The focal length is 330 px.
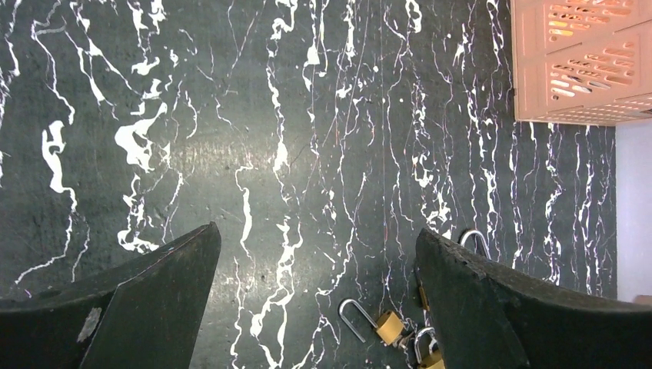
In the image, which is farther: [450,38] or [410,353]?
[450,38]

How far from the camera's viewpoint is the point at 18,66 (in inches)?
9.08

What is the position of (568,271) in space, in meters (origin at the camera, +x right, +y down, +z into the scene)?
(0.438, 0.148, 0.578)

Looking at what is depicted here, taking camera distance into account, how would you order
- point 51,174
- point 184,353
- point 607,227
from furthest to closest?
point 607,227 → point 51,174 → point 184,353

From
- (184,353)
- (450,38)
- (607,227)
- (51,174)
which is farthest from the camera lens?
(607,227)

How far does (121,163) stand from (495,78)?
1.595 feet

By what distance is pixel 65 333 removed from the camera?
5.8 cm

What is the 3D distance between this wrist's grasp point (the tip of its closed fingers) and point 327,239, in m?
0.203

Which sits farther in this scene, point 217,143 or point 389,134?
point 389,134

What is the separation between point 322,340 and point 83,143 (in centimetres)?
28.3

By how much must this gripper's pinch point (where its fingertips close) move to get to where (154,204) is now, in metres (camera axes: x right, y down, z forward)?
(-0.133, -0.004, 0.123)

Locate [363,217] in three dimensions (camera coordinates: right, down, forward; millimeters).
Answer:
(48, 33, 371)

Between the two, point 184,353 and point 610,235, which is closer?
point 184,353

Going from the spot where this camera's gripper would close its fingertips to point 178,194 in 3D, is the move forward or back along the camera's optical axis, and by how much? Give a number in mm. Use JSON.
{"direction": "forward", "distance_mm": 131}

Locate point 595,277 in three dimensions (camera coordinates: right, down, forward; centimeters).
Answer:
(52.5, 17.2, 62.5)

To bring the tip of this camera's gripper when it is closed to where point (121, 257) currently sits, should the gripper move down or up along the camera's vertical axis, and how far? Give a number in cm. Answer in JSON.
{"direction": "down", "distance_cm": 3.8}

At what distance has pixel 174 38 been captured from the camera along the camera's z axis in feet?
0.913

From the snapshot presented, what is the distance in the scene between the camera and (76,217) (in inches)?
9.72

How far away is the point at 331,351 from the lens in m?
0.352

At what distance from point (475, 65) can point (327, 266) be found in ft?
1.131

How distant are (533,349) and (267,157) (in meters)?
0.276

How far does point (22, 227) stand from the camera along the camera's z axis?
0.232 meters

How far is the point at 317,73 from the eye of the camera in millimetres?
342

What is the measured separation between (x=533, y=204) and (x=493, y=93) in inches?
7.56

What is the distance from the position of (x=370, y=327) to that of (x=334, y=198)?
0.507 ft

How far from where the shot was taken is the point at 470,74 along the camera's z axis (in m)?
0.453

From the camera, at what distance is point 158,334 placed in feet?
0.290
